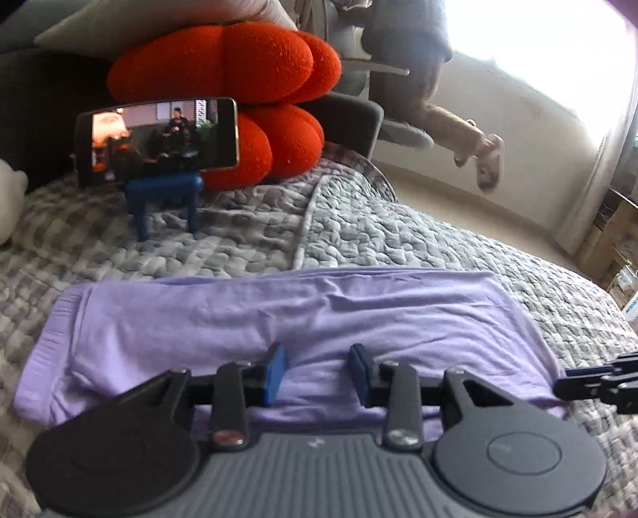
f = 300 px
Question: From where this photo was taken, how far away is the spot at (63,276)? In metres, please.
Answer: 0.192

Question: In this picture, how far from the camera is the spot at (494,419)? In metres, please.
Answer: 0.061

Question: Estimate the depth separation of the spot at (269,290) relative to the spot at (128,401). In metres, please.
Answer: 0.130

Question: Distance of the spot at (549,316) relative to the spot at (494,419)? In metres, please.
Answer: 0.295

